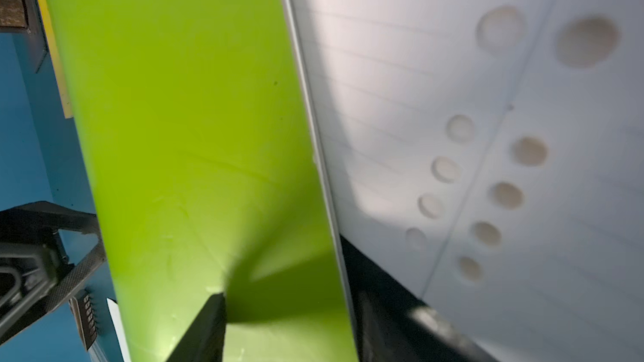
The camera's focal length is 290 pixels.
(1) In gripper-forward terms, how far away is the green notebook seen at x=183, y=123 from the tips? Measure in mm.
Solution: about 31 mm
(2) The green notebook seen at x=183, y=123, left or right of the fingertips, and how much? Measure in mm.
Solution: 35 mm to the left
(3) how far to the white punched sheet seen at x=538, y=220 from the fingertips
Measure in mm.
Solution: about 74 mm
